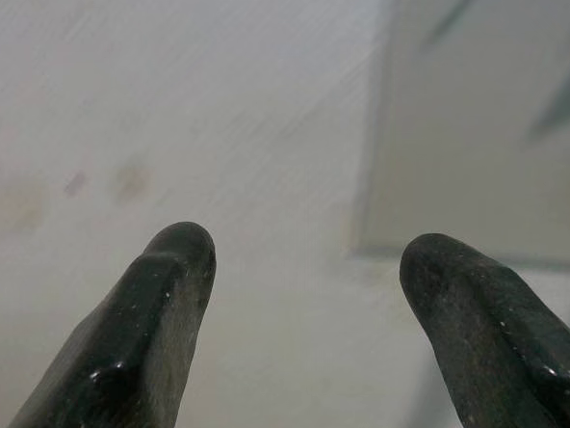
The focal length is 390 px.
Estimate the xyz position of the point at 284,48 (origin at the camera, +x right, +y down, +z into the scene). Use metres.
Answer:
(0.000, -0.086, 0.204)

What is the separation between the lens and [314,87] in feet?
0.686

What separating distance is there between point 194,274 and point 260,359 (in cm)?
22.6

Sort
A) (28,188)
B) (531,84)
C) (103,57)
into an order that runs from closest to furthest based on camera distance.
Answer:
(531,84) → (103,57) → (28,188)

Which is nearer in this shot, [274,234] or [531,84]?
[531,84]

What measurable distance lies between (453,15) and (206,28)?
12.2 cm

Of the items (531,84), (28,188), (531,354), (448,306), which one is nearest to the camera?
(531,354)

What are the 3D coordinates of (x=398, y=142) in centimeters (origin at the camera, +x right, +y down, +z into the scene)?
(6.1, -3.9, 21.2)

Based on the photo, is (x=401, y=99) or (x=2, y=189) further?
(x=2, y=189)

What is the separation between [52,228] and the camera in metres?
0.272

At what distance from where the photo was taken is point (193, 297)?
0.085 m

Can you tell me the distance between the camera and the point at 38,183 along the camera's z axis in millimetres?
260

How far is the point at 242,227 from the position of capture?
248 millimetres

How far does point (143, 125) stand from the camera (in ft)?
0.763

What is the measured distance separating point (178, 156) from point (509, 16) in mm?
185

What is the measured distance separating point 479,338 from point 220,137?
0.187 meters

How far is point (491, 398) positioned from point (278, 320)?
215mm

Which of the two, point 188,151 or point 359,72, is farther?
point 188,151

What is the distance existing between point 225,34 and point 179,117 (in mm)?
53

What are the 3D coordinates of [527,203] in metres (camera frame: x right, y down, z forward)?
(0.130, -0.005, 0.210)

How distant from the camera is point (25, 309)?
1.004ft

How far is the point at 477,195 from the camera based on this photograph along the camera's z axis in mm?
214

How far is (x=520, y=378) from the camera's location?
59mm
